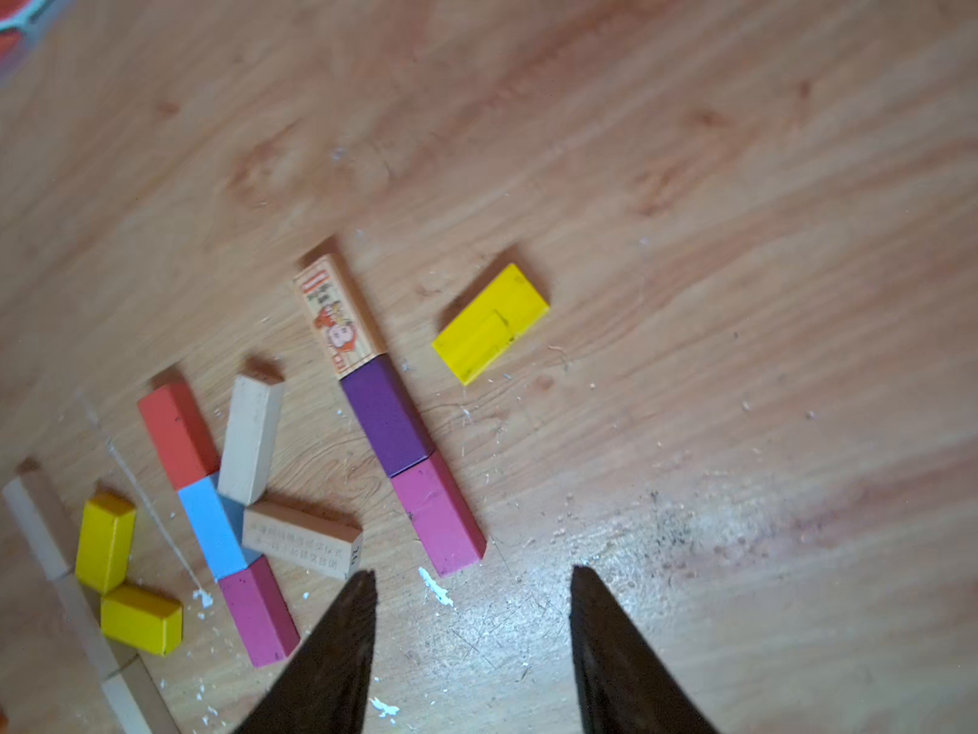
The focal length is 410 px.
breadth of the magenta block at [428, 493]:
3 centimetres
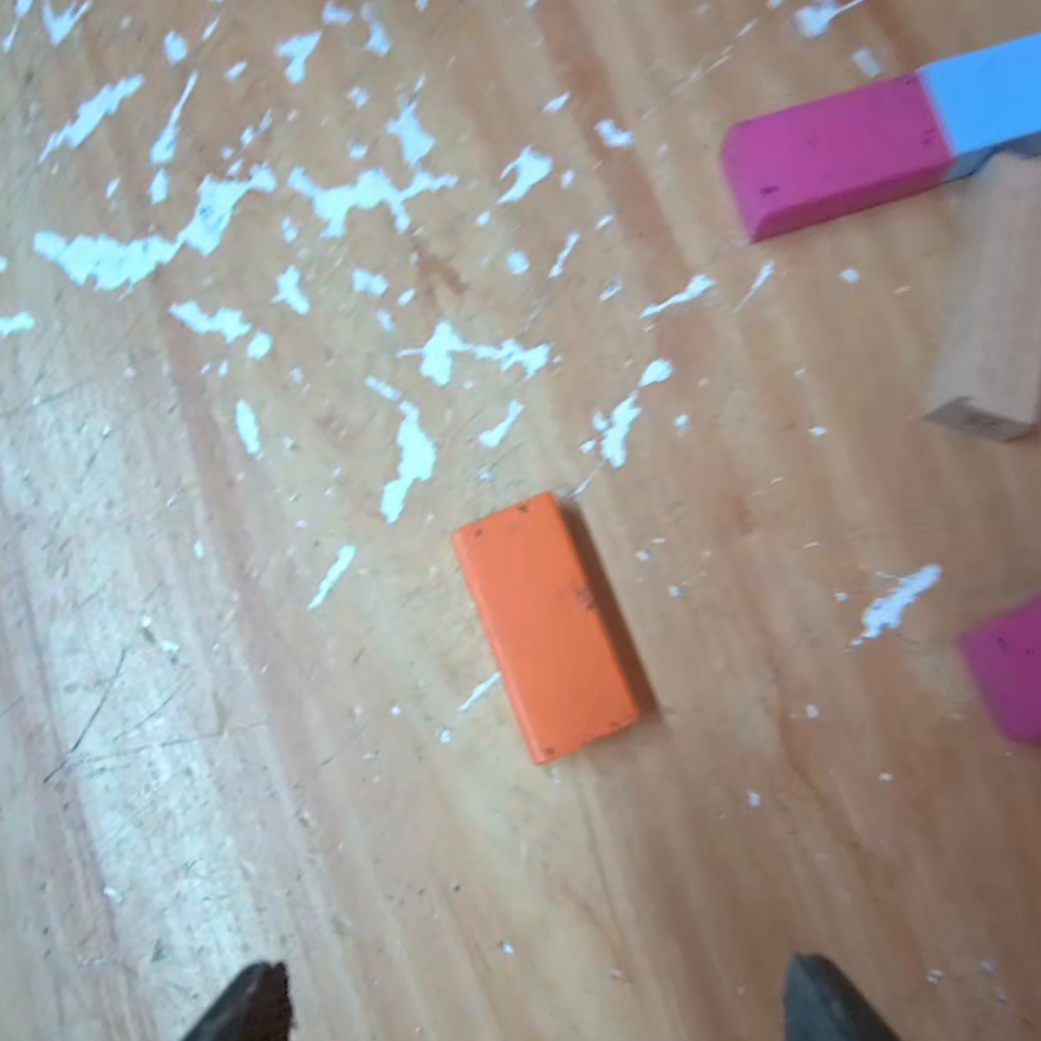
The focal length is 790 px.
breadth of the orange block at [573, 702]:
3 centimetres
